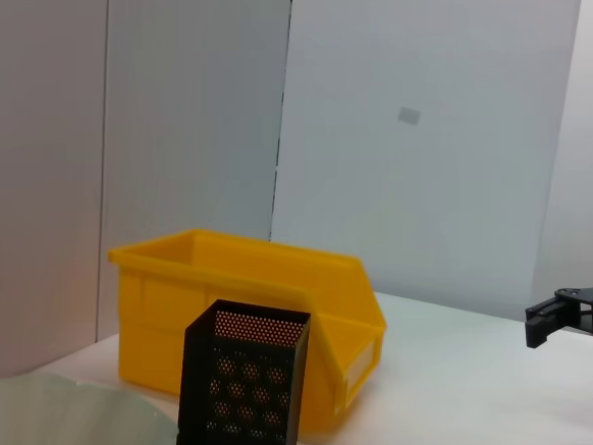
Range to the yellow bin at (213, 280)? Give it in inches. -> 19.3
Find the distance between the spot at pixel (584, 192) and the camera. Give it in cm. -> 267.8
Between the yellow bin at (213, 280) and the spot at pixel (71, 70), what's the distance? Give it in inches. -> 9.2
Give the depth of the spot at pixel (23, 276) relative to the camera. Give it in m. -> 0.536
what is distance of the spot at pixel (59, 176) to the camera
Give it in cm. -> 55.8
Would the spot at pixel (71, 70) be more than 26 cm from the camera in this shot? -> yes
